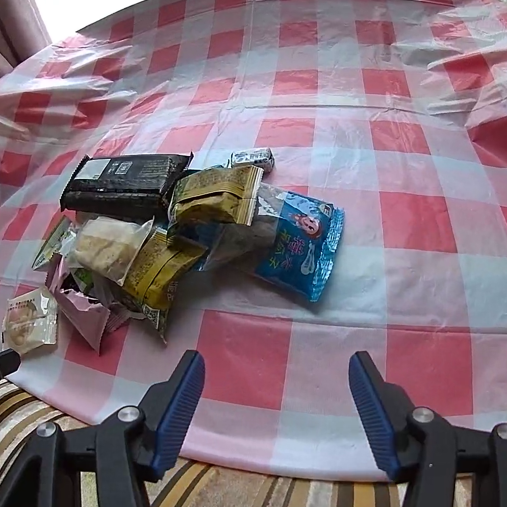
Suppose the blue pack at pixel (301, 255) is centered in the frame; which way should the camera turn to center the yellow snack packet at pixel (162, 260) instead, left or right?

Left

If the yellow snack packet at pixel (162, 260) is going to bump into the blue pack by moving sideways, it has to move which way in the picture, right or left?

Right

